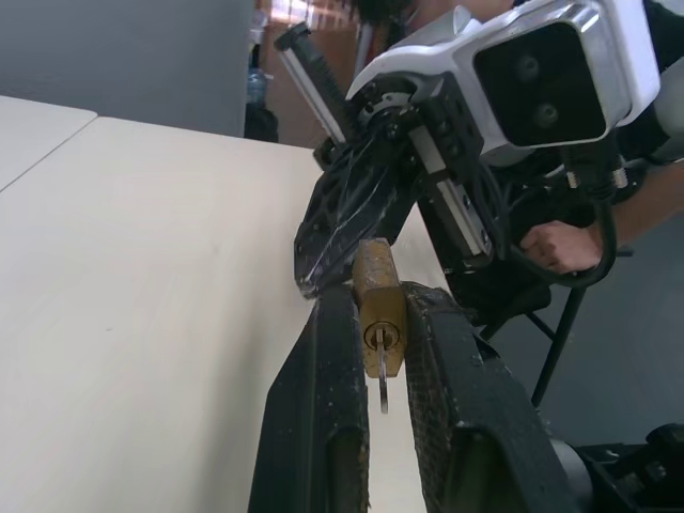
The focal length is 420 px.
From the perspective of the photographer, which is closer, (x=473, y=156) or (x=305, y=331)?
(x=305, y=331)

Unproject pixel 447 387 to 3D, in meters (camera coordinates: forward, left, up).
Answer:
(0.062, -0.016, -0.019)

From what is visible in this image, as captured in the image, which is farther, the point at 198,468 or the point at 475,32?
the point at 198,468

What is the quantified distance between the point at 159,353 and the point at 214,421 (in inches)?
2.20

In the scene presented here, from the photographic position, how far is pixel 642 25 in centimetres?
13.2

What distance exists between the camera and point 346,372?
0.215 ft

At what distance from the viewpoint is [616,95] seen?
130 millimetres

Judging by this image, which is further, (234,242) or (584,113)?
(234,242)

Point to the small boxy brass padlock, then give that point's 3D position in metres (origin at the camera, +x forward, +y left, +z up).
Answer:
(381,305), at (0.093, -0.009, -0.010)

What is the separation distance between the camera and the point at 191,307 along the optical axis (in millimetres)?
279

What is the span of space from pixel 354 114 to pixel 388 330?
100mm

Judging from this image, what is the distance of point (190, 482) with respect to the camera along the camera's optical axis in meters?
0.195

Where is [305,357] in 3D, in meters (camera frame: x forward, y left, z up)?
(0.071, 0.006, -0.017)

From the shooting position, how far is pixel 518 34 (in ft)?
0.429

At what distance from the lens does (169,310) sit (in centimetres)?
27.2

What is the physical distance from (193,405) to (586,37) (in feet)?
0.766

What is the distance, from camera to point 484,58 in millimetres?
141

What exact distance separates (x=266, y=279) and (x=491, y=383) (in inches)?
10.44
